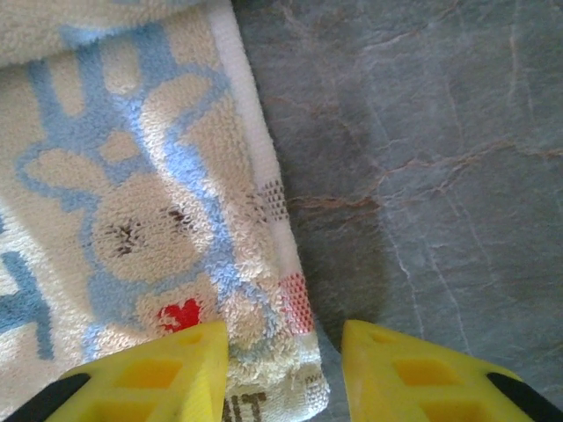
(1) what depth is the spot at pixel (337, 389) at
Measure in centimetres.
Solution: 9.6
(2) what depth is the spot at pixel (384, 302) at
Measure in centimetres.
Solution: 9.0
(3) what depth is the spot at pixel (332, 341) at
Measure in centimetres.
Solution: 9.3
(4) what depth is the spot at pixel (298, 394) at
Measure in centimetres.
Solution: 9.2
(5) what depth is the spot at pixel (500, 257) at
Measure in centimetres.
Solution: 8.4
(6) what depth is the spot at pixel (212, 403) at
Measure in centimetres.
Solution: 7.8
